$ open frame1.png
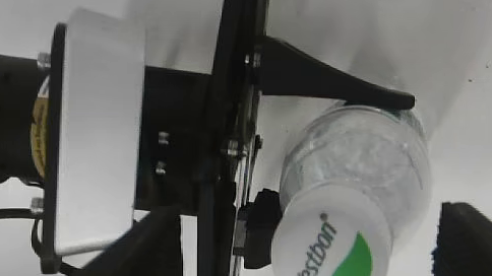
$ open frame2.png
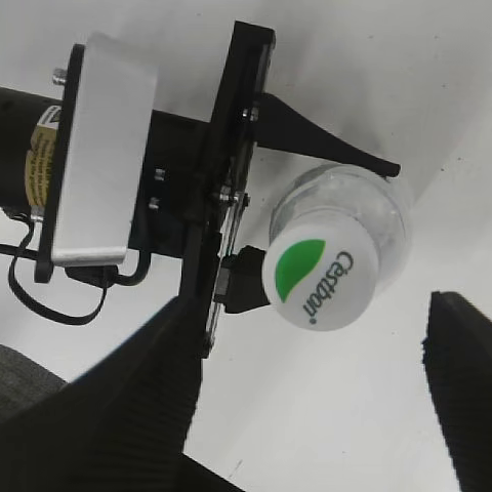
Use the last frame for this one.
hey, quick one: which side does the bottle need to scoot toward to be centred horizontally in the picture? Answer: Left
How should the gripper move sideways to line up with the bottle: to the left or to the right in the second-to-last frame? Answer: Right
